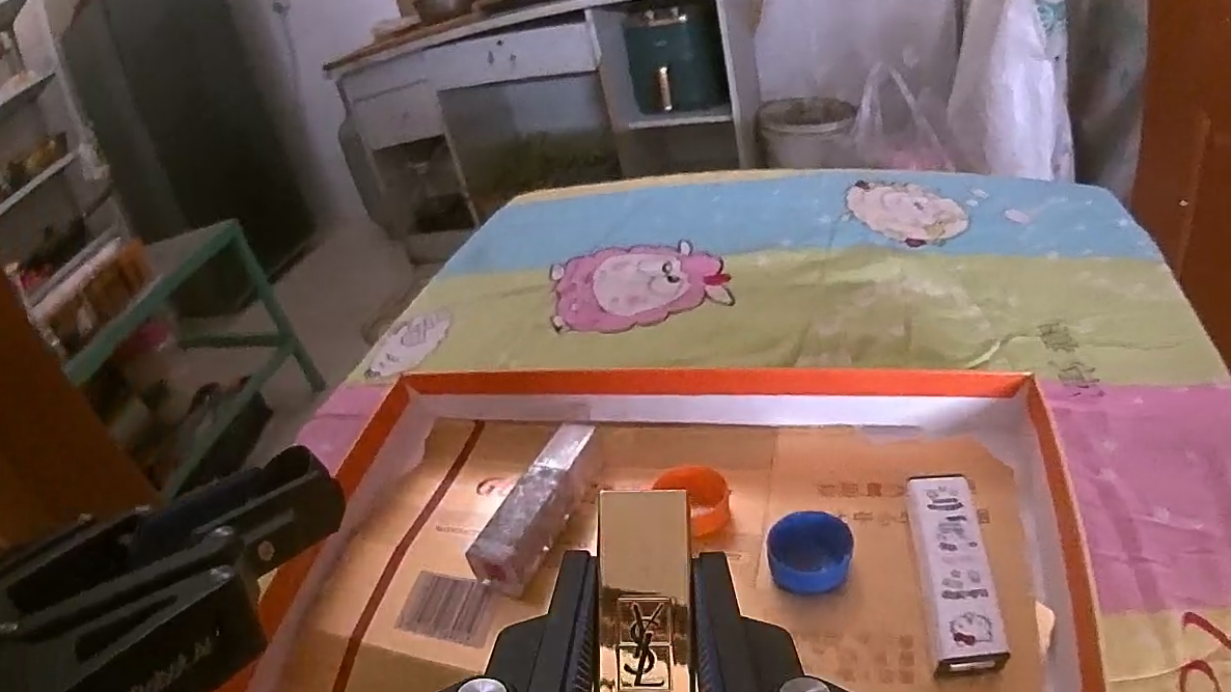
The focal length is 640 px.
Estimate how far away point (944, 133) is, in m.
1.131
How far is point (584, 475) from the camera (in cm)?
26.7
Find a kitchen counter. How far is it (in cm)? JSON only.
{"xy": [538, 27], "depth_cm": 138.4}
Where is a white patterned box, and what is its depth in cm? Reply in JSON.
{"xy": [955, 587], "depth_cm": 18.8}
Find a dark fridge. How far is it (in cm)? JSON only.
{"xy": [174, 110], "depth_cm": 172.8}
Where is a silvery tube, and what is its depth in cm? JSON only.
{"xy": [535, 509], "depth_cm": 23.9}
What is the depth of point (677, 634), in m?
0.107
